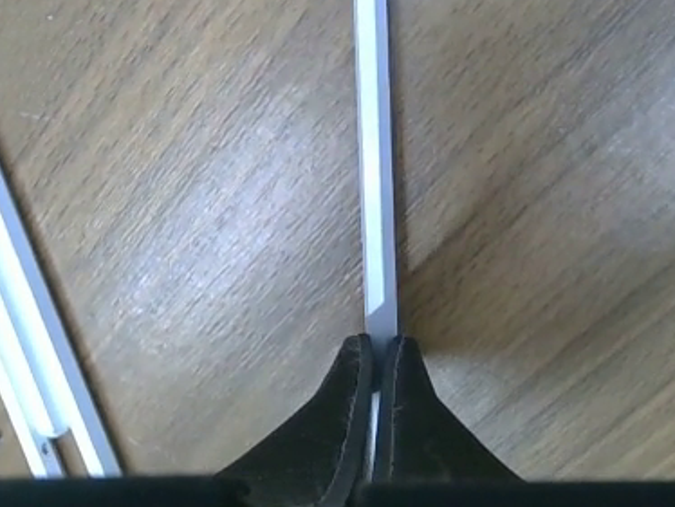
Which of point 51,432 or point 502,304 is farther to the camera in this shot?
point 51,432

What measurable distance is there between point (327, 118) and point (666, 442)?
10.0 centimetres

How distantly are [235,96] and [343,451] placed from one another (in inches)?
3.21

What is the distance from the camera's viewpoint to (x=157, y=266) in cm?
16.0

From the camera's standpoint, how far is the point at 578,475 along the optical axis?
0.154 metres

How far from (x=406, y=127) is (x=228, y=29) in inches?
1.53

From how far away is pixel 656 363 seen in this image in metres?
0.141

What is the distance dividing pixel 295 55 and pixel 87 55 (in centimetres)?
4.3

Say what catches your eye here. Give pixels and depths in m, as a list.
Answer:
- single pale thin chopstick (372, 96): 0.135 m

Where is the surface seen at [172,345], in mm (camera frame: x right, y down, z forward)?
(-37, 21, 166)

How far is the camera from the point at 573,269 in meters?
0.138

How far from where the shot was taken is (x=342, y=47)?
5.30 inches

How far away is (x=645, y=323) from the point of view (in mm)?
138

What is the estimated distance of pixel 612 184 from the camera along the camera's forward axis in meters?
0.131

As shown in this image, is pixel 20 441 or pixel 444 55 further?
pixel 20 441

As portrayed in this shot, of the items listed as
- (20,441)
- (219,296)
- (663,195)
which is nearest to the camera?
(663,195)

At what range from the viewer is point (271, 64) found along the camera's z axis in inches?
5.47

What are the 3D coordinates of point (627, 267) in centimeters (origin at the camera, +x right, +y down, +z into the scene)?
(5.8, 0.3, 13.5)
